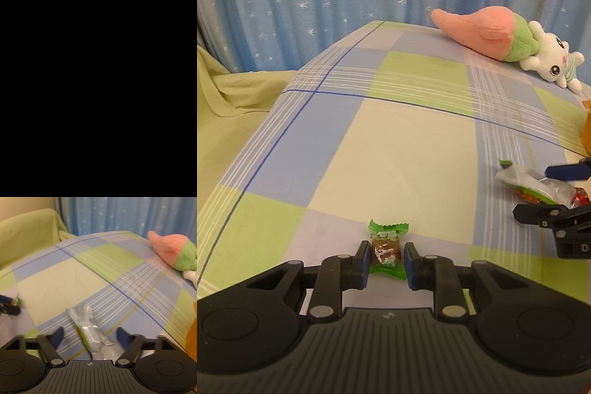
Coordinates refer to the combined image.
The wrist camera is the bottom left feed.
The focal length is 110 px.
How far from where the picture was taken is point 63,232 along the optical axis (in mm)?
1025

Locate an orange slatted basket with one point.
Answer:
(196,333)

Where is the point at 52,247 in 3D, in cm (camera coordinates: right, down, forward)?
(-15.4, -16.6, 34.2)

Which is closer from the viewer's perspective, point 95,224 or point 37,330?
point 37,330

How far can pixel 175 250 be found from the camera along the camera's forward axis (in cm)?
26.8

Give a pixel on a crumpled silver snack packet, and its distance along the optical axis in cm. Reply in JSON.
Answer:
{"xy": [89, 326], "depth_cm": 13.6}

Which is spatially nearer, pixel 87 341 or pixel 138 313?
pixel 87 341

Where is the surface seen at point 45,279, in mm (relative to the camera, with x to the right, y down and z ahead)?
(-117, -37, 231)

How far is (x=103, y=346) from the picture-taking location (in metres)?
0.121

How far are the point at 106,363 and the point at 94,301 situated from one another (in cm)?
14.9

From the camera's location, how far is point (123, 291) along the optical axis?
22.4 cm

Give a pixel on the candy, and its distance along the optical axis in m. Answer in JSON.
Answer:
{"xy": [18, 302], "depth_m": 0.173}

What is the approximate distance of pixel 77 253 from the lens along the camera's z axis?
1.039 feet

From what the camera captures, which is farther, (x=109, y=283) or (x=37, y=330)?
(x=109, y=283)

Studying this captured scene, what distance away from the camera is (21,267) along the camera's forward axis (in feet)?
0.857

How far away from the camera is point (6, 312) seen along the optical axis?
0.139m

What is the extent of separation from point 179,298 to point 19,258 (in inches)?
49.63

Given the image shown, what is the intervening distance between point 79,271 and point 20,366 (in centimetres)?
23.4

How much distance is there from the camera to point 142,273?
0.276 meters

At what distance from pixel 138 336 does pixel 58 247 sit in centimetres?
35.8
